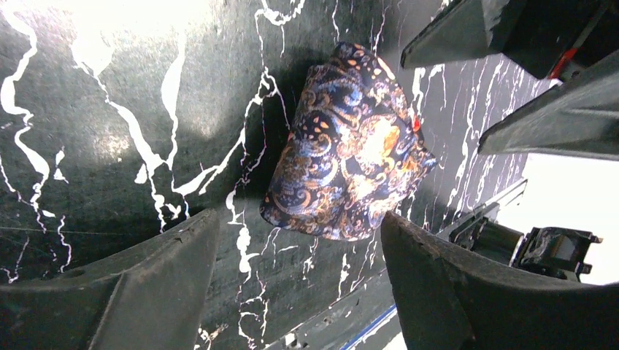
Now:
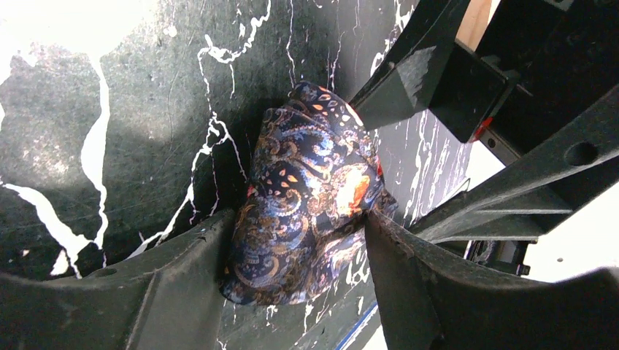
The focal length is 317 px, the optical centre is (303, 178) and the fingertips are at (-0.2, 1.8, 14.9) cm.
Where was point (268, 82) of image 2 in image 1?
[315, 47]
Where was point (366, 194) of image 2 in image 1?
[397, 145]
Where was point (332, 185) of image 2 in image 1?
[360, 133]
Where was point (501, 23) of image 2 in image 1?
out of view
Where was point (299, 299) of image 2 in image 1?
[332, 235]
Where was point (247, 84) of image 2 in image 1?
[296, 46]
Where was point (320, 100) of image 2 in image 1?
[354, 56]
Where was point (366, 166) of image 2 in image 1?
[395, 117]
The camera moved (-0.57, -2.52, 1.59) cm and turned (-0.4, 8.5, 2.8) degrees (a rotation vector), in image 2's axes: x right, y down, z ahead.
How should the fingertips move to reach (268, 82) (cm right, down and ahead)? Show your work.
Same point in image 1: (315, 47)
Lens distortion: small
Corrected for the turn = (315, 47) rotated by (0.4, -8.5, -2.8) degrees = (261, 44)
Parallax in y = 44 − 82 = -38 px
Pixels from centre = 44 − 178 = -134 px
Depth = (focal length × move down − pixels from centre × move ahead) ÷ parallax = (317 × (-2.52) − (-134) × 1.59) ÷ (-38) = (-798.84 − (-213.06)) ÷ (-38) = -585.78 ÷ (-38) = 15.4 cm
Right of the camera = (x − centre x) × depth ÷ focal length = (268 − 303) × 15.4 ÷ 317 = -1.7 cm
Down from the camera = (y − centre y) × depth ÷ focal length = (82 − 178) × 15.4 ÷ 317 = -4.7 cm
Offset = (right, down, depth) − fingertips = (-1.7, -4.7, 15.4) − (-0.2, 1.8, 14.9) = (-1.5, -6.5, 0.5) cm
Between the fingers? no
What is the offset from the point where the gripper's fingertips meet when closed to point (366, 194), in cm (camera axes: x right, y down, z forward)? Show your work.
Same point in image 1: (397, 145)
Lens distortion: small
Corrected for the turn = (397, 145) rotated by (0.4, -8.5, -2.8) degrees = (346, 141)
Parallax in y = 141 − 194 = -53 px
Pixels from centre = 141 − 178 = -37 px
Depth = (focal length × move down − pixels from centre × move ahead) ÷ parallax = (317 × (-2.52) − (-37) × 1.59) ÷ (-53) = (-798.84 − (-58.83)) ÷ (-53) = -740.01 ÷ (-53) = 14.0 cm
Right of the camera = (x − centre x) × depth ÷ focal length = (366 − 303) × 14.0 ÷ 317 = 2.8 cm
Down from the camera = (y − centre y) × depth ÷ focal length = (194 − 178) × 14.0 ÷ 317 = 0.7 cm
Offset = (right, down, depth) − fingertips = (2.8, 0.7, 14.0) − (-0.2, 1.8, 14.9) = (3.0, -1.1, -0.9) cm
Between the fingers? maybe
